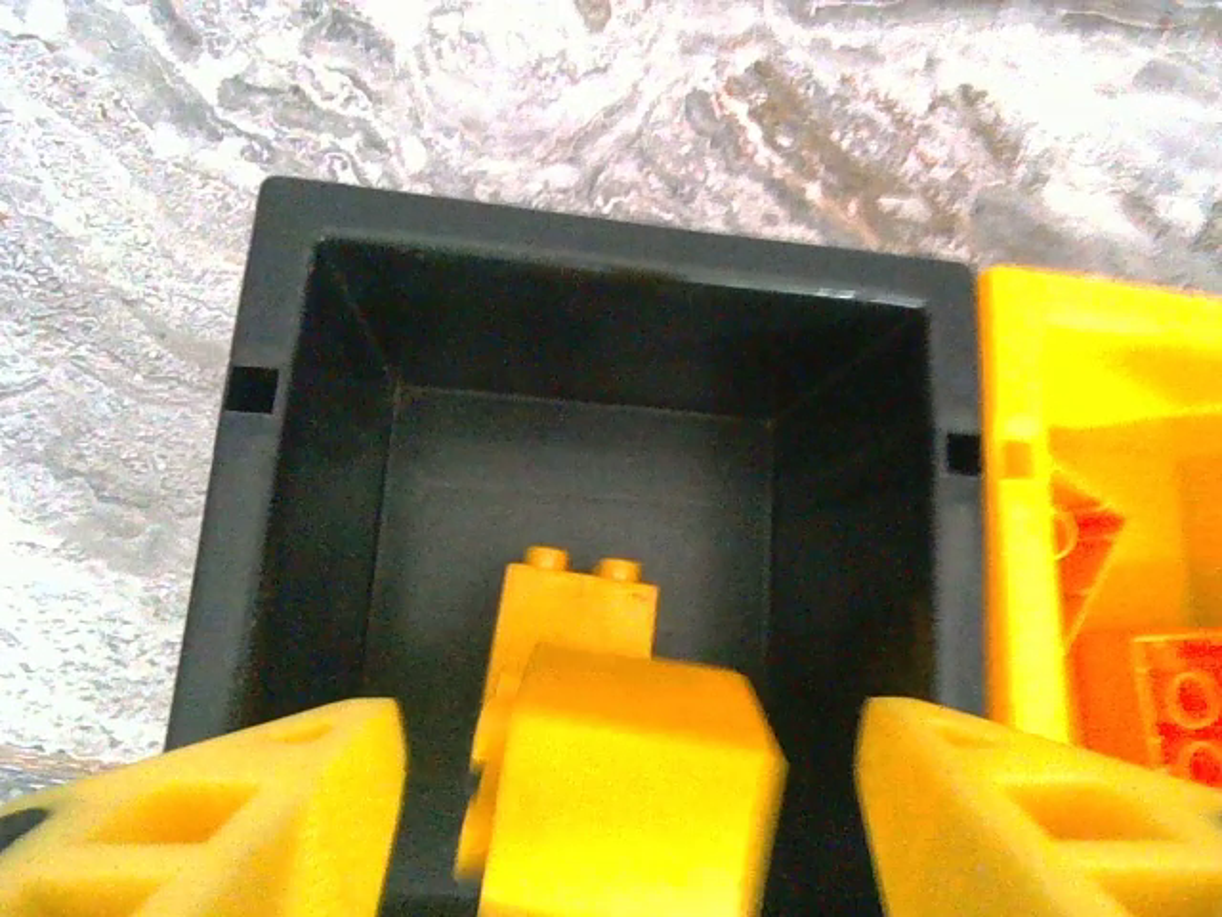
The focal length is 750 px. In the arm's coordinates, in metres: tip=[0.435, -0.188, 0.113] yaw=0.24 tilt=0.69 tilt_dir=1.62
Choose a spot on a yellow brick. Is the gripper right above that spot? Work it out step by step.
Yellow brick: at (621, 784)
Spot straight below the gripper: (615, 728)
Error right in the image ≈ 0.001 m
Error up in the image ≈ -0.008 m
Image right, in the arm's axes = (cos(yaw), sin(yaw)) = (cos(0.24), sin(0.24)) = (0.971, 0.238)
Image up, in the arm's axes = (-sin(yaw), cos(yaw)) = (-0.238, 0.971)
Move = error right · image right + error up · image up = 0.001 · (0.971, 0.238) + (-0.008) · (-0.238, 0.971) = (0.003, -0.008) m
Target = tip + move = (0.435, -0.188) + (0.003, -0.008) = (0.438, -0.196) m
Distance to move = √(0.003² + (-0.008)²) = 0.009 m
Lined up (within 0.02 m)? 0.009 < 0.02, so yes
